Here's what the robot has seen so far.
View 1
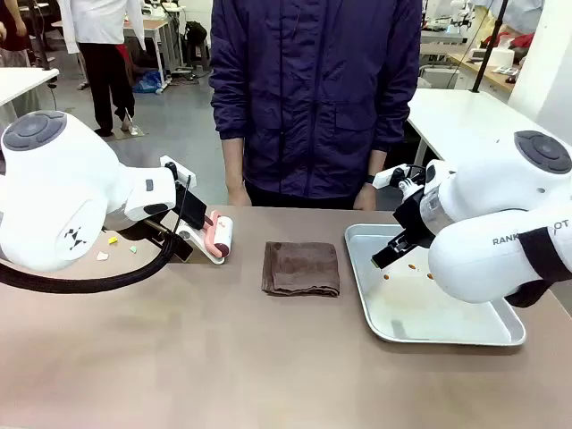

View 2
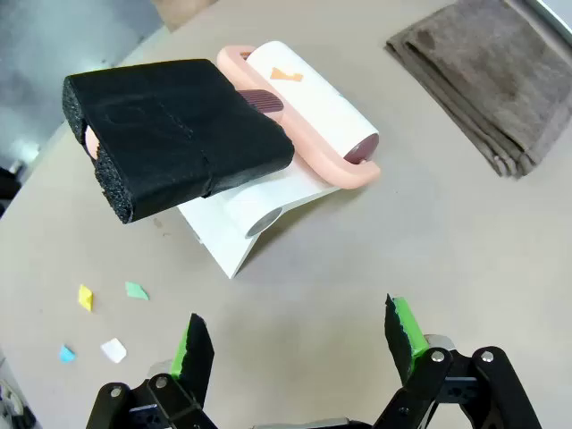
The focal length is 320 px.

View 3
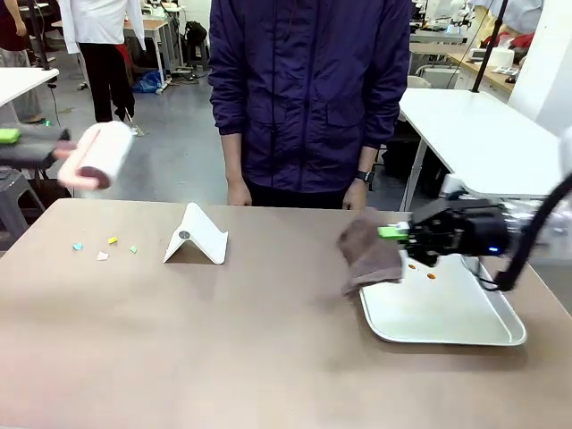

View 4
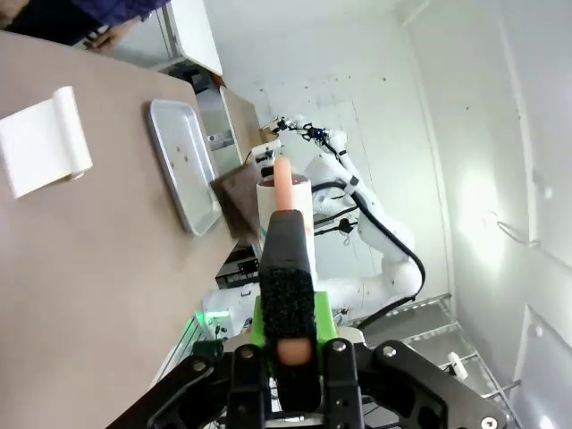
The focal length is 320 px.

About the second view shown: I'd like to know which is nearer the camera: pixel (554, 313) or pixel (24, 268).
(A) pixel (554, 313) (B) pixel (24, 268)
(A) pixel (554, 313)

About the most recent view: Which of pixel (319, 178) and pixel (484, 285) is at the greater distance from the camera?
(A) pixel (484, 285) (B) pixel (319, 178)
(A) pixel (484, 285)

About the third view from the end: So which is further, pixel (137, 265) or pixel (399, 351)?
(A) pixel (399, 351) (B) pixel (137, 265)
(B) pixel (137, 265)

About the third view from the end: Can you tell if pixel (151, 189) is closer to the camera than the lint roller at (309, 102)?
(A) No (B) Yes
(B) Yes

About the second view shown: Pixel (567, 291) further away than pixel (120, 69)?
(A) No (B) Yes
(B) Yes

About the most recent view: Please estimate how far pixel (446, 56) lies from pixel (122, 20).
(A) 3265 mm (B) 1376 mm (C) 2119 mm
(A) 3265 mm

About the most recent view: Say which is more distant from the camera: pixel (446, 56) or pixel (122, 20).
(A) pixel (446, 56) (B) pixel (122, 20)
(A) pixel (446, 56)

